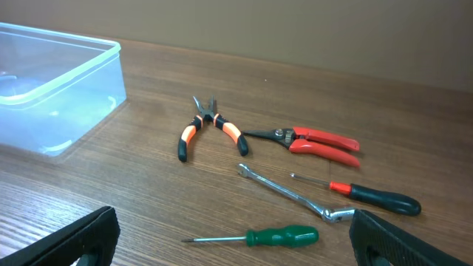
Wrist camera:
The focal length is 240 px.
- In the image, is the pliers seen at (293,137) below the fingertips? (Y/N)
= N
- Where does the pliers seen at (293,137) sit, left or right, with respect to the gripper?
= right
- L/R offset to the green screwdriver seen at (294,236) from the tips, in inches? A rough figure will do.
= 2 right
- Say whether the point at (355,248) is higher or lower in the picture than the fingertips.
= lower
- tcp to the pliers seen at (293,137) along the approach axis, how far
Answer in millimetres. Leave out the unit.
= 257
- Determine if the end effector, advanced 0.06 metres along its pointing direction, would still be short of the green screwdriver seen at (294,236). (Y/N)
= Y
